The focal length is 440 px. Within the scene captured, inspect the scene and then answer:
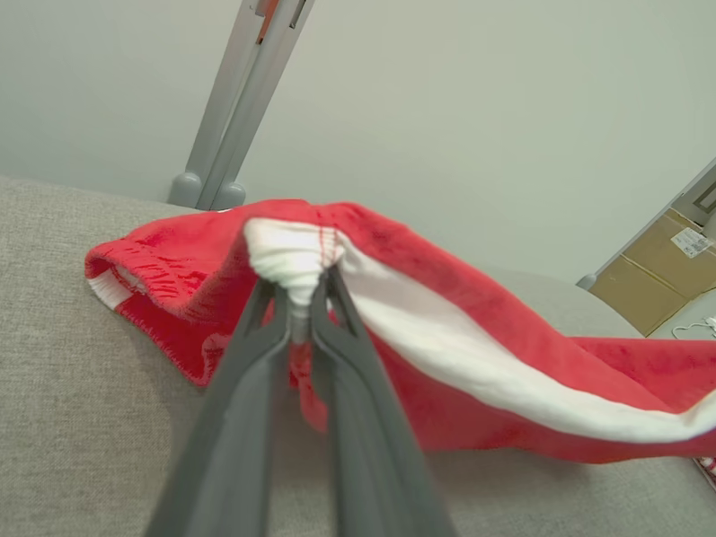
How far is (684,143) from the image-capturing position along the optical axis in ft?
3.08

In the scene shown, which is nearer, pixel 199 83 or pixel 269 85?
pixel 199 83

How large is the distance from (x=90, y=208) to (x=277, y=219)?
0.23 m

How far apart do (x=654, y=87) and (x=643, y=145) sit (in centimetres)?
12.6

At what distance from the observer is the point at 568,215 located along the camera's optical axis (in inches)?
38.21

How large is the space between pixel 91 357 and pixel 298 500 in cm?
10.7

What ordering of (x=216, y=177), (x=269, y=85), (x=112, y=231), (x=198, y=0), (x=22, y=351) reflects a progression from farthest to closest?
(x=216, y=177), (x=269, y=85), (x=198, y=0), (x=112, y=231), (x=22, y=351)

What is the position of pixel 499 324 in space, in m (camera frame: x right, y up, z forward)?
(0.044, -0.017, 0.148)

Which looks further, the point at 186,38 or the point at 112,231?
the point at 186,38

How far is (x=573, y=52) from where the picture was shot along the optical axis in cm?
68.7

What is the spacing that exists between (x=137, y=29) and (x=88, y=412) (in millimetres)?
444

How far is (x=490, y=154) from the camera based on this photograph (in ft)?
2.53

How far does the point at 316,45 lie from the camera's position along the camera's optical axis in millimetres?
531

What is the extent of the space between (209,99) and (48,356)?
0.44 meters

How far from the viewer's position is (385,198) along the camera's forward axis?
0.75 meters

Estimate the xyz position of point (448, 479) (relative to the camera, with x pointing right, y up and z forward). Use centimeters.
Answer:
(4.5, -10.7, 23.5)

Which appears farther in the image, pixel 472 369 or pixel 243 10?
pixel 243 10

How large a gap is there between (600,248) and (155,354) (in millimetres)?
1122

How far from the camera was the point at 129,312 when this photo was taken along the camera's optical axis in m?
0.20

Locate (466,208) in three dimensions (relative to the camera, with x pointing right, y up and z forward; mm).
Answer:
(198, 112, 846)

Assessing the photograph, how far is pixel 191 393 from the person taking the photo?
19.1cm

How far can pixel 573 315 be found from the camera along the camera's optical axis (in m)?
0.53

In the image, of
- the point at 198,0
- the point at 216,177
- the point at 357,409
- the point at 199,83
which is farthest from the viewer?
the point at 216,177
